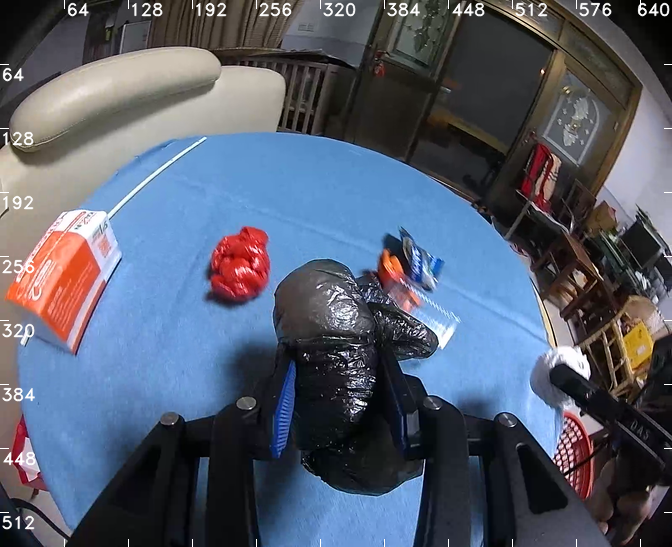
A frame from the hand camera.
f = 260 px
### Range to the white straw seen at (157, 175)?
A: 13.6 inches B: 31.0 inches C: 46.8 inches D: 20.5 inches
A

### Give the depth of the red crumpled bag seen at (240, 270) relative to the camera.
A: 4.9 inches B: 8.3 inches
B

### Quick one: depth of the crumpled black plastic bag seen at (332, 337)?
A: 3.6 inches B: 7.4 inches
A

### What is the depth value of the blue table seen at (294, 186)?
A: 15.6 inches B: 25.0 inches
A

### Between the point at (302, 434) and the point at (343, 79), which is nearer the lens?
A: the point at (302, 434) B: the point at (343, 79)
A

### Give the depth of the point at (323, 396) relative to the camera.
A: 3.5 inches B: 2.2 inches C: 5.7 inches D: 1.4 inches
A

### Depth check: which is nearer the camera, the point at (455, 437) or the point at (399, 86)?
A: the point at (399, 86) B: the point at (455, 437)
B

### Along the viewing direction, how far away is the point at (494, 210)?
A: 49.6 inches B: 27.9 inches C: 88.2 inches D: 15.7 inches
C

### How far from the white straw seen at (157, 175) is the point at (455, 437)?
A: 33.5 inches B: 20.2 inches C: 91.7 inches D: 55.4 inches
B

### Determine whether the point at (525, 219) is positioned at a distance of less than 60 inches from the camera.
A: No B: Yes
A

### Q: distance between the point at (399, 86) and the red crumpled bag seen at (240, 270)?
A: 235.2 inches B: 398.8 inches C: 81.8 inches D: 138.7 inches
C

